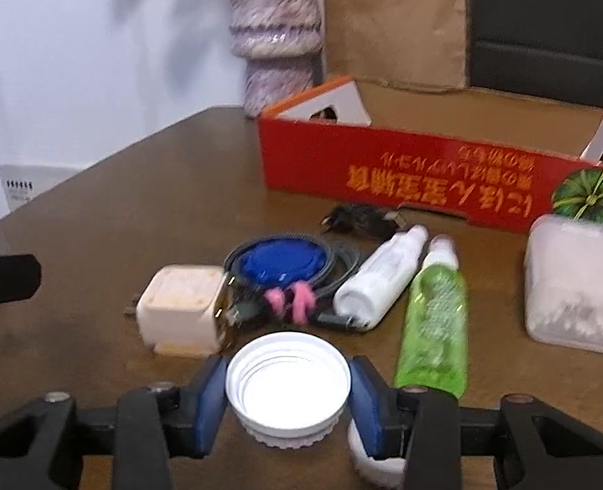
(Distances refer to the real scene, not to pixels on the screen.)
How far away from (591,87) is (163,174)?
51.8 centimetres

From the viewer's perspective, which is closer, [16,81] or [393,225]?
[393,225]

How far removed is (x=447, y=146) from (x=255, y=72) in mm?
396

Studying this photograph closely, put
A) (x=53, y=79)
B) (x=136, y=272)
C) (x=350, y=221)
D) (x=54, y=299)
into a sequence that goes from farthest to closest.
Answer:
(x=53, y=79)
(x=350, y=221)
(x=136, y=272)
(x=54, y=299)

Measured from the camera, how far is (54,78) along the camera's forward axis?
0.946 metres

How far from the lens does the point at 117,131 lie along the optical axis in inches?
37.46

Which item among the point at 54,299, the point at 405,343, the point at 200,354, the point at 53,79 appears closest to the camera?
the point at 405,343

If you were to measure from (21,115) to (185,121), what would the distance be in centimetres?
64.2

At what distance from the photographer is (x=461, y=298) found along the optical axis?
24.4cm

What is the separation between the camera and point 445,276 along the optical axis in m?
0.257

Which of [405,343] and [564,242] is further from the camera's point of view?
[564,242]

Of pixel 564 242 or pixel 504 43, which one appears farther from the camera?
pixel 504 43

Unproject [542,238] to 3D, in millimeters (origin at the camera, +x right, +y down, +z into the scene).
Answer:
(149, -4, 272)

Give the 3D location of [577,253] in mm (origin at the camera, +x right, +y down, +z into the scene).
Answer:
(164, 5, 252)

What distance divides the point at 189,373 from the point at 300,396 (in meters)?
0.123

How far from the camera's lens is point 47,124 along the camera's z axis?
3.359ft

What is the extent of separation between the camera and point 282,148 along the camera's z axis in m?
0.423

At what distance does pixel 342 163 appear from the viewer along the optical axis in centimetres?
40.2

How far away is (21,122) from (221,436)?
115.7 cm

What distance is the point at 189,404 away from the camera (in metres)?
0.100

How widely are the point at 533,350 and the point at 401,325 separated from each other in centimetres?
7.8

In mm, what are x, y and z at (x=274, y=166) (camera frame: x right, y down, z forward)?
(-24, -71, 437)

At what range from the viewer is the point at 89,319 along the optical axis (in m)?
0.284
